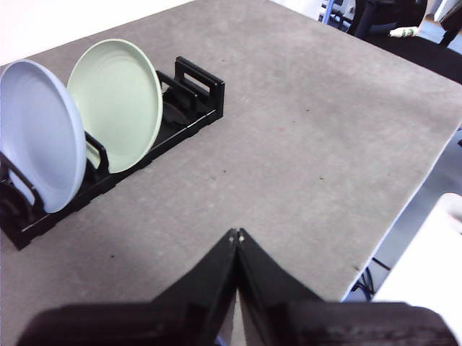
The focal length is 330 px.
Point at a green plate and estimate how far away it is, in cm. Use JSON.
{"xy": [112, 84], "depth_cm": 50.9}
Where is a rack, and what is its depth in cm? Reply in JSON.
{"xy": [193, 107], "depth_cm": 58.2}
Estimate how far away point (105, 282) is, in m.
0.415
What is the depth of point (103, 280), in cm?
41.7
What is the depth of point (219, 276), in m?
0.092
